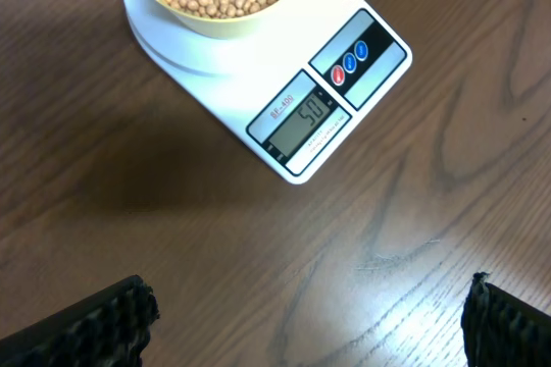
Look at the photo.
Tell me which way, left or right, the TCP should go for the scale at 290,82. left
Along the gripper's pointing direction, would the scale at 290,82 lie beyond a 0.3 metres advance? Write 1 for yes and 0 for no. 0
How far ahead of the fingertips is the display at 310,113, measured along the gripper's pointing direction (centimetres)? 18.9
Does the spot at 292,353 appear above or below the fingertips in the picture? below
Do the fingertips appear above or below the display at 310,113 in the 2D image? below
